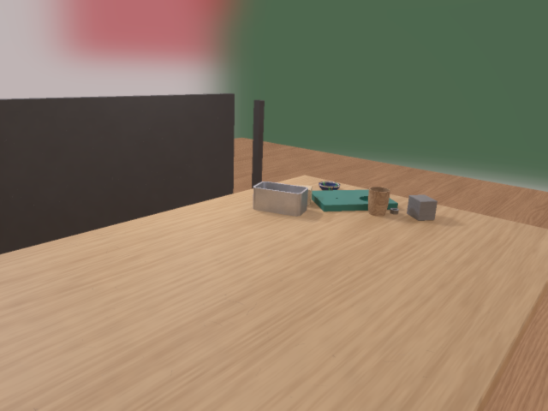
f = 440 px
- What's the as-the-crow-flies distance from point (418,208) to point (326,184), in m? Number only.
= 0.323
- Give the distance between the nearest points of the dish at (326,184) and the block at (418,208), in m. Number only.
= 0.228
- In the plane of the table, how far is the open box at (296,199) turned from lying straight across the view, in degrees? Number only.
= 22
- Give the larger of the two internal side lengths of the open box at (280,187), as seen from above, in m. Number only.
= 0.113
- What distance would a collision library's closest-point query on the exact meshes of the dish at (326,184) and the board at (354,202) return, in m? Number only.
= 0.035
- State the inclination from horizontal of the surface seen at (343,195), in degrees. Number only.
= 0
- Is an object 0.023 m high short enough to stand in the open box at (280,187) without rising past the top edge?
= yes
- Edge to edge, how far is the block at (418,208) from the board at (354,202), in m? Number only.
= 0.036
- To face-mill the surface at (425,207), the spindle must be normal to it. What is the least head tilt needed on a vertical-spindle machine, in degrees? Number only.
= 90
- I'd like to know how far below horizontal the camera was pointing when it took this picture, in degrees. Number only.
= 17
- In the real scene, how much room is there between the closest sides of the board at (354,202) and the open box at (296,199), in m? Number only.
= 0.037
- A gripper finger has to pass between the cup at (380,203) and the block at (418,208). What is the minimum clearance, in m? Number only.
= 0.050
